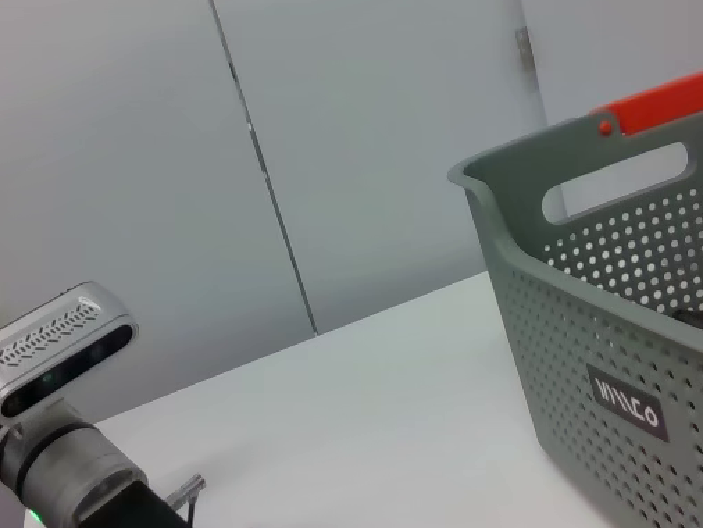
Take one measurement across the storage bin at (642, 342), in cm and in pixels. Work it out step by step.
Physical size: about 25.4 cm
Opposite edges: (600, 109), (600, 510)
Size in pixels = 510 - 109 = 401 px
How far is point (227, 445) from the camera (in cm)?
68.0
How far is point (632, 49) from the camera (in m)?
0.730
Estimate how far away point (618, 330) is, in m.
0.367
